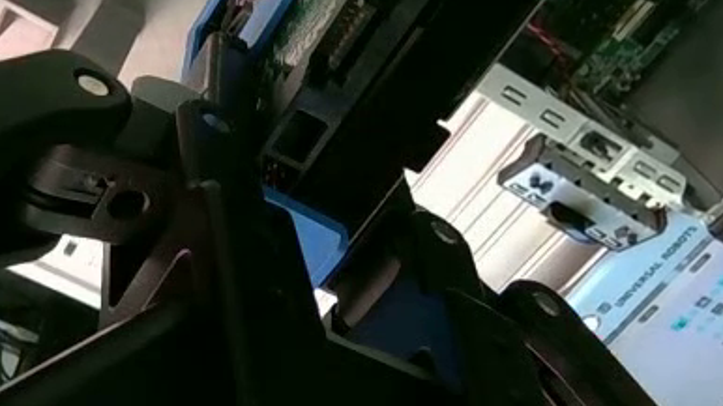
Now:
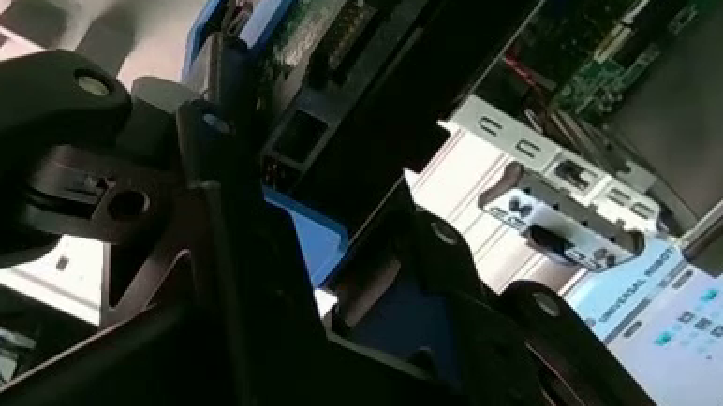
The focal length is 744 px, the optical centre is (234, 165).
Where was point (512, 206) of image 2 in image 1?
[532, 182]
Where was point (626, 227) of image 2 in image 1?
[650, 203]
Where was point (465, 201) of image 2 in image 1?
[483, 180]
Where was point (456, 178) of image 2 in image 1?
[475, 155]
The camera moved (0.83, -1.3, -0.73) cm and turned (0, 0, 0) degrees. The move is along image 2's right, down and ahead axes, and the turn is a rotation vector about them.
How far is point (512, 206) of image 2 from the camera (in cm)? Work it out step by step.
Same point in image 1: (532, 182)
Lens distortion: small
Without the rotation = (532, 182) rotated by (0, 0, 0) degrees = (532, 182)
Shift in y = 182 - 206 = -24 px
Pixels from centre = 182 - 165 = 17 px
Depth = (focal length * move down - pixels from centre * move ahead) / shift = (744 * (-1.3) - 17 * (-0.73)) / (-24) = (-967.2 - (-12.41)) / (-24) = -954.79 / (-24) = 39.8 cm
